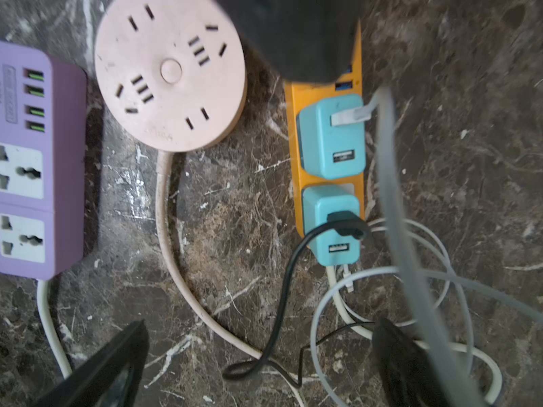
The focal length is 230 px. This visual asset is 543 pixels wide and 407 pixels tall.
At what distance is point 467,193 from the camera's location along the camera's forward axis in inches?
8.56

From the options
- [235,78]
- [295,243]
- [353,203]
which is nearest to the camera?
[353,203]

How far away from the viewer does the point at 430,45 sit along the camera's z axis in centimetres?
18.6

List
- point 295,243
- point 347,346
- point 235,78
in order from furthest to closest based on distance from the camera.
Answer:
point 347,346 → point 295,243 → point 235,78

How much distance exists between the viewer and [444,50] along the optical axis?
0.188 m

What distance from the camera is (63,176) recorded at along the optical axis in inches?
6.46

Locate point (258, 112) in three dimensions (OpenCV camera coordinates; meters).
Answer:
(-0.011, -0.071, 0.186)

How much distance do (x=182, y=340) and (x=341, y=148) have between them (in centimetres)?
23.0

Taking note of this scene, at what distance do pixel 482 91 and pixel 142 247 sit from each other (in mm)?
321

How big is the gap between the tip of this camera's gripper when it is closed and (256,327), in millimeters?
154

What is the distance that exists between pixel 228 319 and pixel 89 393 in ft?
0.579

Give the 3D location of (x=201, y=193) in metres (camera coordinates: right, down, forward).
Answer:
(-0.062, -0.009, 0.198)

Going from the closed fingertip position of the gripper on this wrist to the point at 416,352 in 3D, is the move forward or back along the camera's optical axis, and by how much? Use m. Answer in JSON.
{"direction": "back", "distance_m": 0.020}

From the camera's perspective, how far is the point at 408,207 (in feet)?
0.709

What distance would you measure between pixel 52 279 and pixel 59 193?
0.098 m

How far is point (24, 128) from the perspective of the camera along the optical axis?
0.148 meters

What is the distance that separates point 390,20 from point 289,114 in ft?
0.340

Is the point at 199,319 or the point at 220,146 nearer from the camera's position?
the point at 220,146

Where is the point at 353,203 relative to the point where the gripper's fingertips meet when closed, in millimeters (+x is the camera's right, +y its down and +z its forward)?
(51, -50, 35)

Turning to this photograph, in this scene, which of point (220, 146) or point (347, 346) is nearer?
point (220, 146)

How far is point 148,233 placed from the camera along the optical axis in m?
0.202

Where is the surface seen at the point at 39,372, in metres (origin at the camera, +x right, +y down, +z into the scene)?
(-0.243, 0.165, 0.226)

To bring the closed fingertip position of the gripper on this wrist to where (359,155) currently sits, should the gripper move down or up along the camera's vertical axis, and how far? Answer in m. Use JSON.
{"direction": "up", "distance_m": 0.074}

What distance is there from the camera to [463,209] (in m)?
0.221

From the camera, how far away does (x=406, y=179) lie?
8.25 inches

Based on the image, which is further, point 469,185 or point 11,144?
point 469,185

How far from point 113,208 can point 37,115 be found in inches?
3.16
